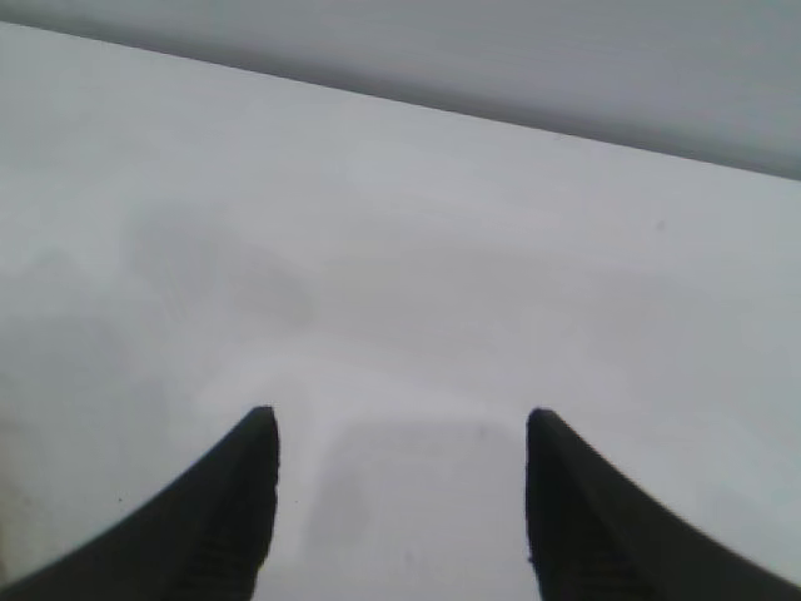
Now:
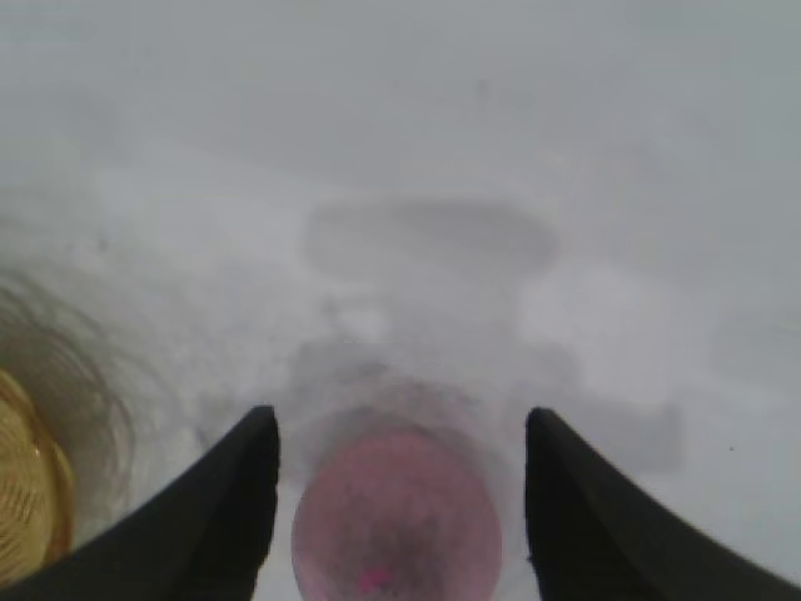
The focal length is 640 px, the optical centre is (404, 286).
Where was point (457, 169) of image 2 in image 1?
[449, 502]
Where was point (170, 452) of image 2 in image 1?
out of view
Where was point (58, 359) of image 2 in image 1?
out of view
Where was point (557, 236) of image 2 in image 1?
hidden
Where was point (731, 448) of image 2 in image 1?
out of view
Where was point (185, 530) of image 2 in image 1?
on the gripper
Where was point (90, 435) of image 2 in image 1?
out of view
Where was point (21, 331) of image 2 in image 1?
out of view
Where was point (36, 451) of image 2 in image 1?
out of view
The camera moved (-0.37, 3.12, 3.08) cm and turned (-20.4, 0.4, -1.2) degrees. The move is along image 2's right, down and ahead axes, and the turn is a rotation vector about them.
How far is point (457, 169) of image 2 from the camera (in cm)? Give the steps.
Match in image 1: (449, 502)
Lens distortion: small
With the camera's turn undone = (449, 502) rotated by (20.4, -0.4, 1.2) degrees = (440, 267)
Disparity in y = 267 - 169 = 98 px
Pixels from centre = 267 - 286 = -19 px
Depth = (focal length * move down - pixels from centre * move ahead) / disparity = (640 * 3.12 - (-19) * 3.08) / 98 = (1996.8 - (-58.52)) / 98 = 2055.32 / 98 = 21.0 cm
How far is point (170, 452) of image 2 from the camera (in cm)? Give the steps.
Match in image 1: out of view, so can't triangulate
Depth by eye ~ 21.7 cm
